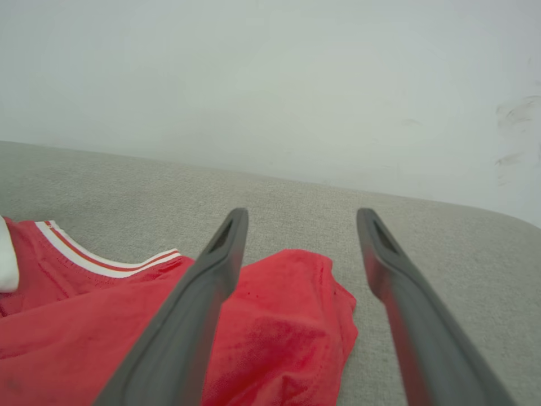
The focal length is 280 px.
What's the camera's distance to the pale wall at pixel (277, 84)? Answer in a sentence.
It's roughly 529 millimeters from the lens.
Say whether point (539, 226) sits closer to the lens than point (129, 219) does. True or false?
False.
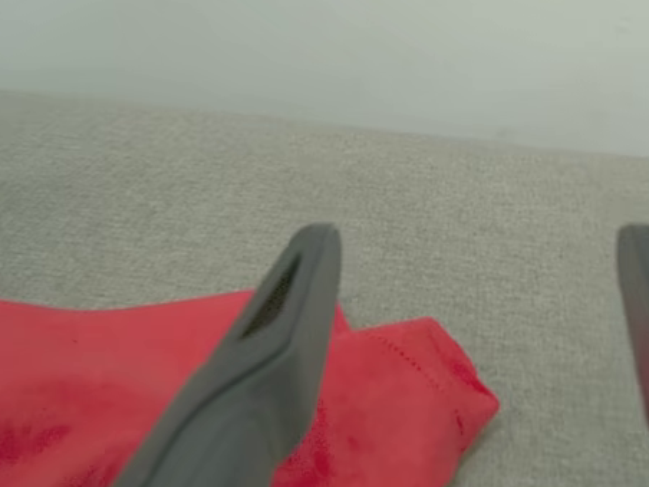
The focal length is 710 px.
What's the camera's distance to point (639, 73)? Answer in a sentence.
It's roughly 511 millimeters from the lens.
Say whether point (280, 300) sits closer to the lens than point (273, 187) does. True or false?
True.
